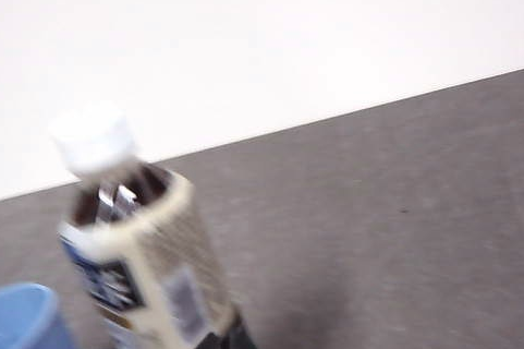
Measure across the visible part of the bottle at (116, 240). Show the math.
Physical size ≈ 6.1 cm
Endpoints: (69, 256), (197, 213)
Apparent size = √((197 − 69)² + (256 − 213)²) = 135 px
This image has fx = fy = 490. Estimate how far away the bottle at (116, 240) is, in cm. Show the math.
Depth = focal length × physical size ÷ apparent size = 490 × 6.1 ÷ 135 = 22.1 cm
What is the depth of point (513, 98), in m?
0.58
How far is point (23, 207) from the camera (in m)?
0.76
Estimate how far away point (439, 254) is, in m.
0.39
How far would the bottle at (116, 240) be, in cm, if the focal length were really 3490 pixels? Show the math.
Depth = focal length × physical size ÷ apparent size = 3490 × 6.1 ÷ 135 = 157.7 cm
